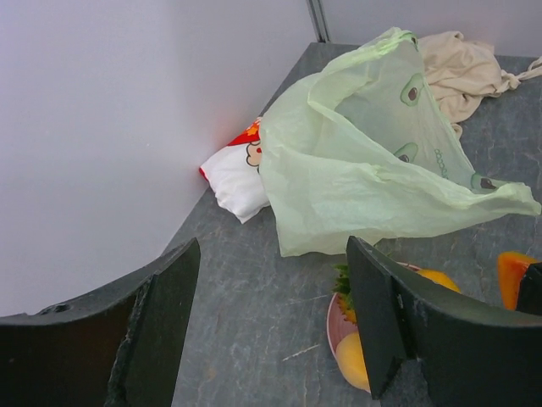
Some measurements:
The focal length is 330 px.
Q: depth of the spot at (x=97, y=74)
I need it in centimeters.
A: 53.5 cm.
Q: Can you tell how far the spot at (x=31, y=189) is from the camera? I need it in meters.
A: 0.513 m.
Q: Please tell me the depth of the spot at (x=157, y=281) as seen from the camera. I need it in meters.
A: 0.097 m.
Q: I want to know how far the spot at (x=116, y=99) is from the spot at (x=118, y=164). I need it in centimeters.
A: 11.6 cm.
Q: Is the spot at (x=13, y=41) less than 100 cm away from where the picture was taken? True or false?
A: True.
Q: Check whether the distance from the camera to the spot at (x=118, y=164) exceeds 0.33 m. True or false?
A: True.
